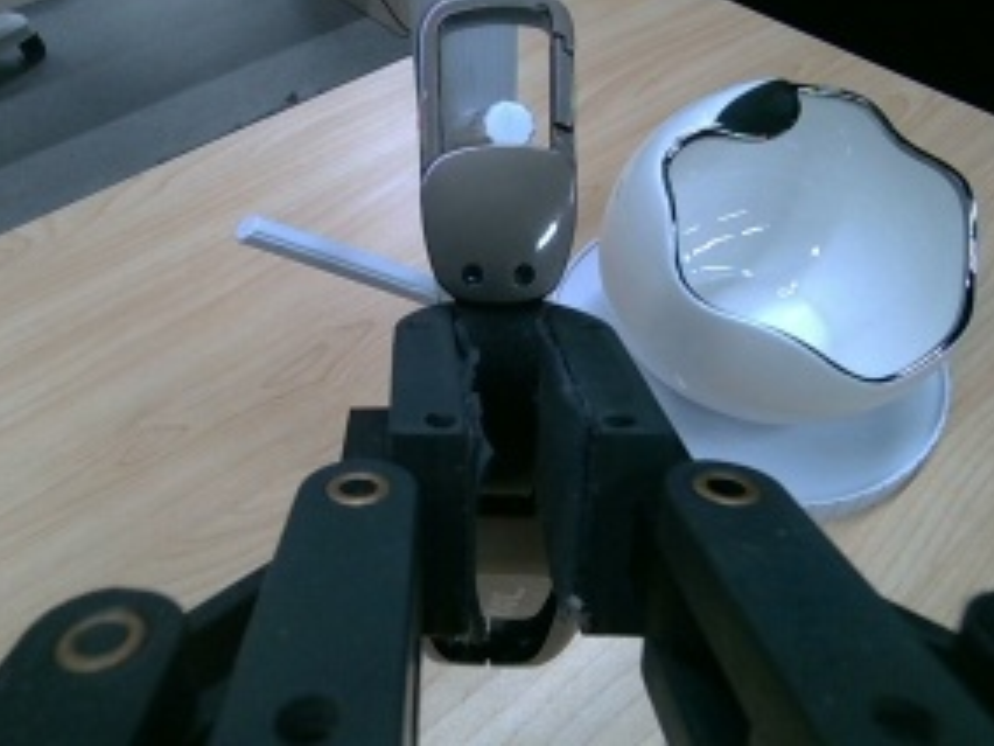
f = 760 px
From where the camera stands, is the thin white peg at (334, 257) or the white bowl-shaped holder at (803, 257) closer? The thin white peg.
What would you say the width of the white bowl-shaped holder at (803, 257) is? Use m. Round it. 0.14 m.
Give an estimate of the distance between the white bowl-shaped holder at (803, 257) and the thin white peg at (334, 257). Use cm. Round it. 24 cm.
